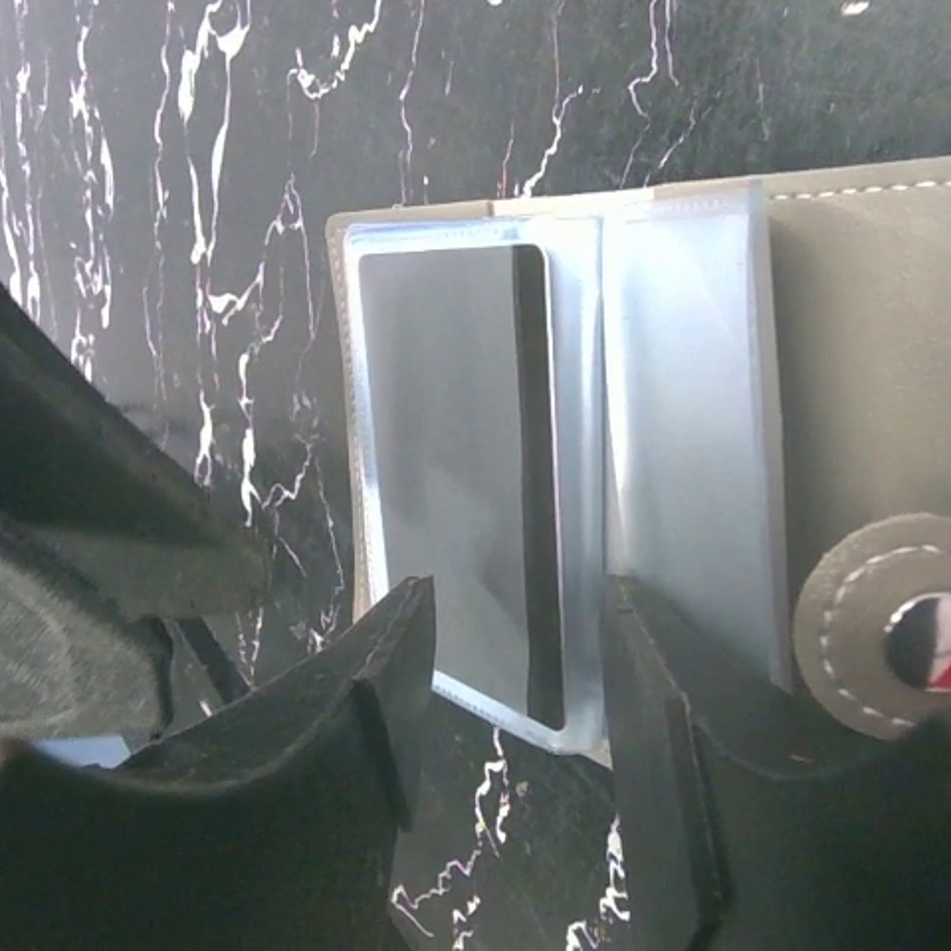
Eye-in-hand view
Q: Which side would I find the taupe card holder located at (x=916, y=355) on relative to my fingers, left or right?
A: I'm going with right.
